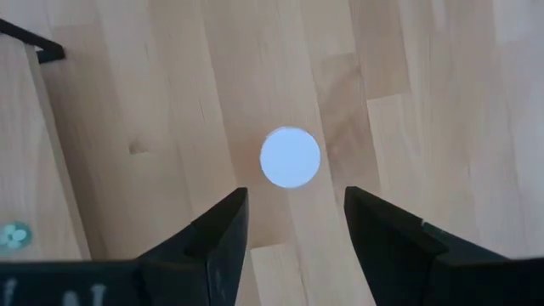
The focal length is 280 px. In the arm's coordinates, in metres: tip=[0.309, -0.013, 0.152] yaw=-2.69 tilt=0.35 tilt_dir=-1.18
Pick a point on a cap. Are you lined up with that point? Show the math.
Cap: pixel (290, 157)
Spot straight below the gripper: (284, 176)
Error right in the image: about 0.003 m
Error up in the image: about 0.014 m
Image right, in the arm's axes = (cos(yaw), sin(yaw)) = (cos(-2.69), sin(-2.69)) = (-0.900, -0.436)
Image up, in the arm's axes = (-sin(yaw), cos(yaw)) = (0.436, -0.900)
Move = error right * image right + error up * image up = 0.003 * (-0.900, -0.436) + 0.014 * (0.436, -0.900) = (0.003, -0.014) m
Goal = tip + move = (0.309, -0.013) + (0.003, -0.014) = (0.312, -0.027) m
Distance to move = sqrt(0.003^2 + (-0.014)^2) = 0.014 m
Lined up (within 0.02 m)? 0.014 < 0.02, so yes
